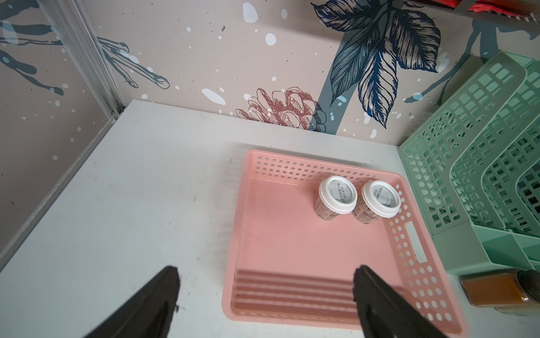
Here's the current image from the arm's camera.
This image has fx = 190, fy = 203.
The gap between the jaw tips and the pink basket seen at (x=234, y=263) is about 18.8 centimeters.
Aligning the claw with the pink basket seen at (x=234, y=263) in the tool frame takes 4.5 centimeters to the left and 14.3 centimeters down.
